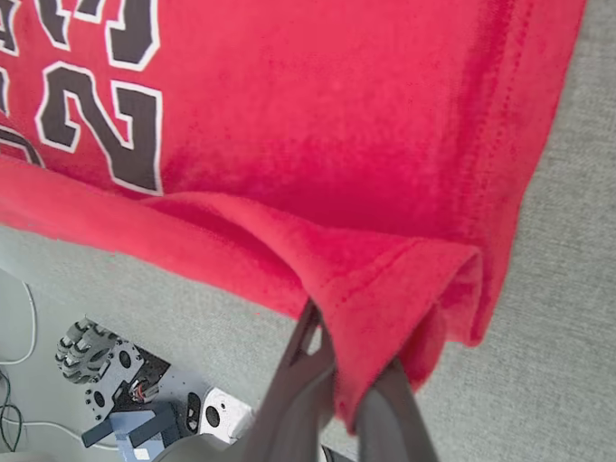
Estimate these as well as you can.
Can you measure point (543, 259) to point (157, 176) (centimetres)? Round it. That's roughly 15 centimetres.
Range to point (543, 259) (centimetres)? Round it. Maybe 11 centimetres.
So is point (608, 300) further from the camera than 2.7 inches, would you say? yes
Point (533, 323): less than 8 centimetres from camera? no
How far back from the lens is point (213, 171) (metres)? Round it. Depth: 0.17 metres.
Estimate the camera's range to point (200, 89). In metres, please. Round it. 0.16 metres or so.
